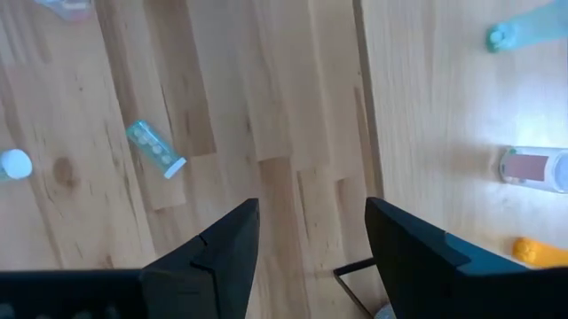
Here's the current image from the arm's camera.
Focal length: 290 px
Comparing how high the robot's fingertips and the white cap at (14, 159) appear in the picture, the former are lower.
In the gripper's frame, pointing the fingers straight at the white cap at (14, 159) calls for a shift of 26.2 centimeters left and 3.4 centimeters down.
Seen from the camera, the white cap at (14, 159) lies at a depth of 25.9 centimeters.
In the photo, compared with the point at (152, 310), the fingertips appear higher.
